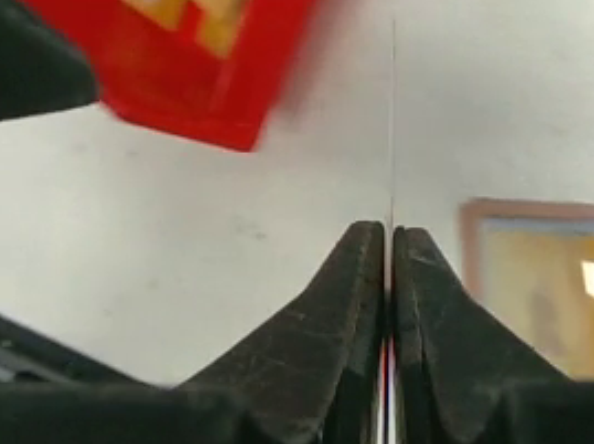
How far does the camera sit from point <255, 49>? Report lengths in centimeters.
40.5cm.
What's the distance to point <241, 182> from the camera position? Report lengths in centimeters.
48.0cm.
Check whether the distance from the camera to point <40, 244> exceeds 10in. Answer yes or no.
Yes.
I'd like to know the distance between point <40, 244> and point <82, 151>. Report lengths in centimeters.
8.6cm.
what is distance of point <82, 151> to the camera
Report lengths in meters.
0.575m.
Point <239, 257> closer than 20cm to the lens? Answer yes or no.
No.
